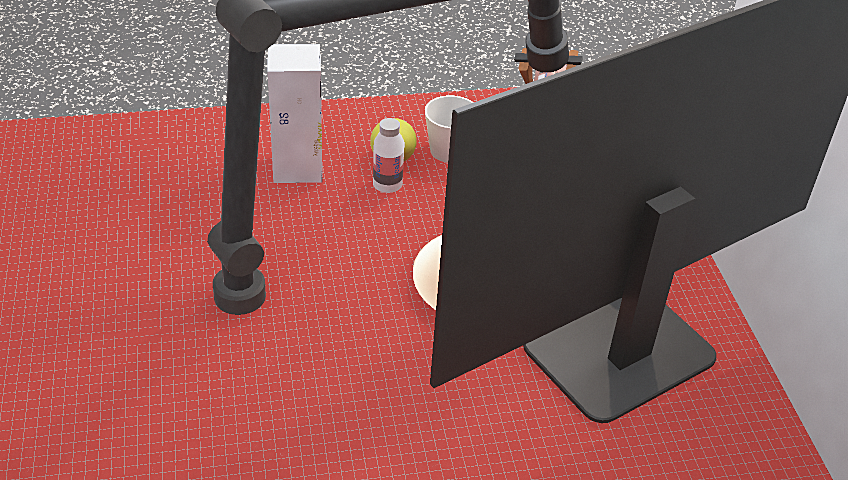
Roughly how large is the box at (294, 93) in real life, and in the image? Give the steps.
Real span ≈ 21.5 cm
Edge pixels: (293, 45), (296, 182)
Span in pixels = √((296 − 293)² + (182 − 45)²) = 137 px
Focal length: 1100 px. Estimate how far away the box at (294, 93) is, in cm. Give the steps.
Depth = focal length × real span ÷ span in pixels = 1100 × 21.5 ÷ 137 = 172.6 cm
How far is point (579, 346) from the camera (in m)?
1.463
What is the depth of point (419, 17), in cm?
366.3
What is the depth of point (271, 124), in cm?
162.0
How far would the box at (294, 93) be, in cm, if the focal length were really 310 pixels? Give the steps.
Depth = focal length × real span ÷ span in pixels = 310 × 21.5 ÷ 137 = 48.6 cm
